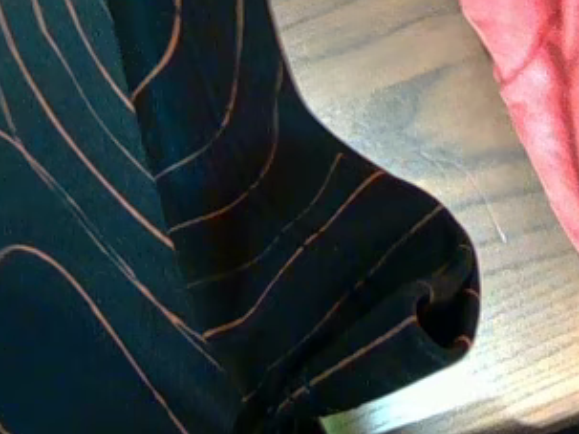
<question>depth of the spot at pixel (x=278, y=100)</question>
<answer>7.9 inches</answer>
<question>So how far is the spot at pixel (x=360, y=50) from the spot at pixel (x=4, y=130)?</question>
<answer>4.5 inches</answer>
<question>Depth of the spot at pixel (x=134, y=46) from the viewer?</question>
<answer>7.2 inches</answer>
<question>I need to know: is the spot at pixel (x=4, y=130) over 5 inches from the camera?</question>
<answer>yes</answer>
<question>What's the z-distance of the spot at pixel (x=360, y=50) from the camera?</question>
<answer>7.8 inches</answer>
